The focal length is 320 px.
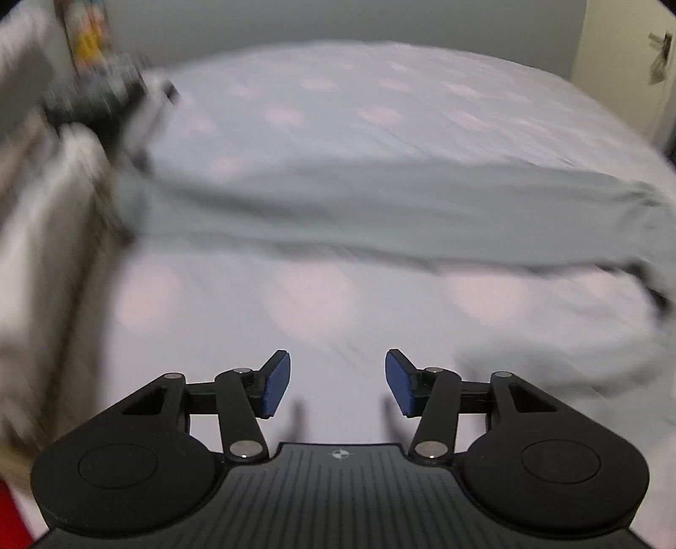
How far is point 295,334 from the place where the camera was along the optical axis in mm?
226

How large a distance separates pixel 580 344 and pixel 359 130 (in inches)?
14.89

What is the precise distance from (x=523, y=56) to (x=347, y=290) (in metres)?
2.188

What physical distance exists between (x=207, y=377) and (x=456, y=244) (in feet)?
0.787

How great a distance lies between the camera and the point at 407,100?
488mm

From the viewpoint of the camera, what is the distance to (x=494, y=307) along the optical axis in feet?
0.776

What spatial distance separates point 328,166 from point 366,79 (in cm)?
36.0

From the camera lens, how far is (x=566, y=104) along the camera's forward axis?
591 mm

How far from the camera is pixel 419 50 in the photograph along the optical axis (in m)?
0.782

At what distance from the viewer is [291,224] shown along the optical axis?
11.52 inches

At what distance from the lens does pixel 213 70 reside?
0.678 metres

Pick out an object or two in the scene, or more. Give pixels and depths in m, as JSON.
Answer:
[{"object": "grey garment", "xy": [380, 210], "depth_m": 0.303}]

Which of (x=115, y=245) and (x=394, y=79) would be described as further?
(x=394, y=79)

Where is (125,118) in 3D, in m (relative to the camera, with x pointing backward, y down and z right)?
(-0.318, -0.223, -0.298)

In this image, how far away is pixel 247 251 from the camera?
27.3cm

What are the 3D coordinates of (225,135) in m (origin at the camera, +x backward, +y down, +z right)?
(-0.408, -0.212, -0.169)

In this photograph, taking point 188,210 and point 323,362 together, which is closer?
point 323,362

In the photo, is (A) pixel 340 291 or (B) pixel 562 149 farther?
(B) pixel 562 149
